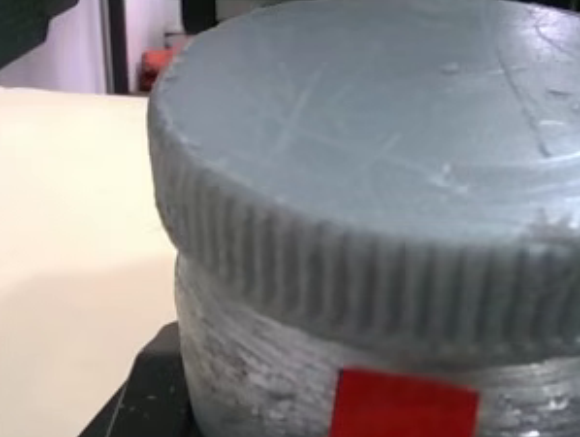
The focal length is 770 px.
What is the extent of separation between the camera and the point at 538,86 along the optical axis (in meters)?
0.063

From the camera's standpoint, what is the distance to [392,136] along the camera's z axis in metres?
0.058

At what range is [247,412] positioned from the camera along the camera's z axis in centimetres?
6.0

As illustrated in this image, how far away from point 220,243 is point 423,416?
0.75 inches

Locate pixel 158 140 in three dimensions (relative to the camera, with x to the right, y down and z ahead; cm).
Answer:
(-1.0, -0.6, 6.1)

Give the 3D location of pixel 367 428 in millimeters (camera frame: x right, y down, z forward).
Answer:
(6, 15, 55)

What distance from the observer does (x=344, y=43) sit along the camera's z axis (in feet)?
0.228

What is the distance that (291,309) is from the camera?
5.4 centimetres

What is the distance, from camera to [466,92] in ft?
0.205

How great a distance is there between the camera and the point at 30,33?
9.1cm

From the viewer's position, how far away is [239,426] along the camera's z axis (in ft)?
0.202

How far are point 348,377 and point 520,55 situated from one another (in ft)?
0.108

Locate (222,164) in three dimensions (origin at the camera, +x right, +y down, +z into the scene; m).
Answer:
(-0.005, -0.004, 0.056)

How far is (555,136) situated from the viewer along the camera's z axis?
0.058 meters

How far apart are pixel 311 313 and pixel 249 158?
0.47 inches
